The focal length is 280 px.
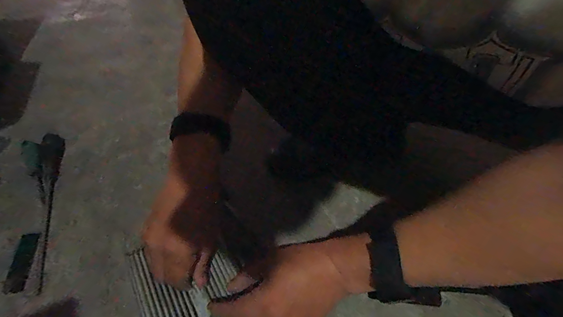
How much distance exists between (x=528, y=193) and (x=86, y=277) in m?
0.521

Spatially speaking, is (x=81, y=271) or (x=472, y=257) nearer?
(x=472, y=257)

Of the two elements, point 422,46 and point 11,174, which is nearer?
point 422,46

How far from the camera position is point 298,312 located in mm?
256

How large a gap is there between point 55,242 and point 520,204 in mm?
573

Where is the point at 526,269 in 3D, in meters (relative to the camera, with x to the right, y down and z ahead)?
(0.172, 0.078, 0.193)

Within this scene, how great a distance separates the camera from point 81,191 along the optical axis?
48.1cm

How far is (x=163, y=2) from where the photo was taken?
1.305m

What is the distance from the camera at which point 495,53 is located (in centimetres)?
15.5

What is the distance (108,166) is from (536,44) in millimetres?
594

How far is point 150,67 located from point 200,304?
0.657 m

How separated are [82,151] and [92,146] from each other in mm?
19

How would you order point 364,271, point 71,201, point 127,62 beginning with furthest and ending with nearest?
1. point 127,62
2. point 71,201
3. point 364,271

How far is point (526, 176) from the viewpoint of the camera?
0.198 m

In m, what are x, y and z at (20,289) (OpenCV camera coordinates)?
(-0.362, 0.182, 0.382)

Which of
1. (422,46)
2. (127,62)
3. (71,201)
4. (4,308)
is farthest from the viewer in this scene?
(127,62)

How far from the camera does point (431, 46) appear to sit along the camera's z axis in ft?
0.558

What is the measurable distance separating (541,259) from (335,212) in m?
0.297

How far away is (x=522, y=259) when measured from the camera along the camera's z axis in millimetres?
195

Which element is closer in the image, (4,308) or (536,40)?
(536,40)

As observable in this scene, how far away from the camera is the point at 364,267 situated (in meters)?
0.253

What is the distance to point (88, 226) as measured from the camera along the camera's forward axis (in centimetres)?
44.6

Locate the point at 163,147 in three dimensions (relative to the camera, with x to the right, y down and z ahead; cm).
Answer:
(-23.6, -2.2, 55.3)
